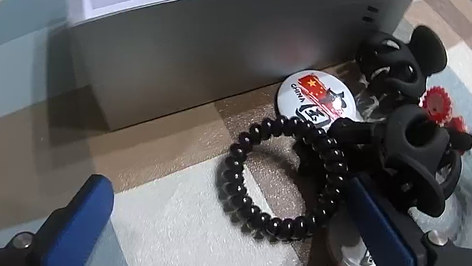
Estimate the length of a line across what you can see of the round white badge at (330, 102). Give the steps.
Real size ≈ 4.4 cm
Edge pixels: (279, 86), (358, 112)
Apparent size = √((358 - 279)² + (112 - 86)²) = 83 px
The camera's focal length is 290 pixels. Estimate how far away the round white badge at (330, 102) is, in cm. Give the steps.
Depth = focal length · real size / apparent size = 290 · 4.4 / 83 = 15.4 cm
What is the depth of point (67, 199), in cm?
10.8
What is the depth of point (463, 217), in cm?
11.8
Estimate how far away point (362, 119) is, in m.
0.150
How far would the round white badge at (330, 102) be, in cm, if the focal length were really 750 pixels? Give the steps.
Depth = focal length · real size / apparent size = 750 · 4.4 / 83 = 39.8 cm
